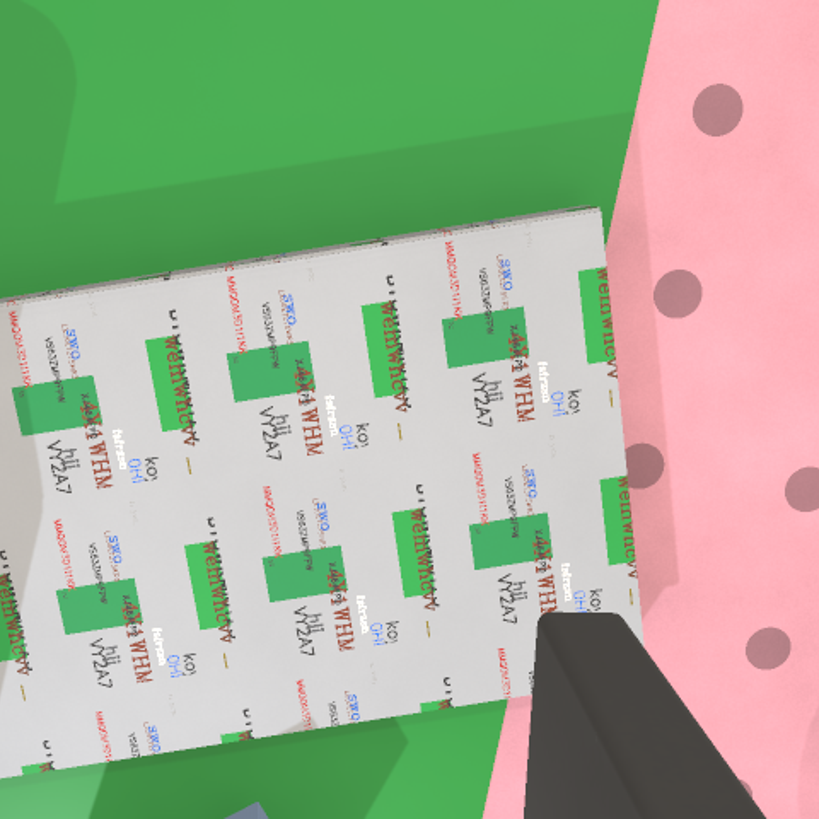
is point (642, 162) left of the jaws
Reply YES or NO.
NO
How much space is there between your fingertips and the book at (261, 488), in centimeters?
21.0 centimeters
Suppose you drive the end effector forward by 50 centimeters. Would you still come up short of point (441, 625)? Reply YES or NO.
NO
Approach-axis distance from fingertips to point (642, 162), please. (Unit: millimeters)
225 millimeters
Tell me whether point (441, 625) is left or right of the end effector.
Right
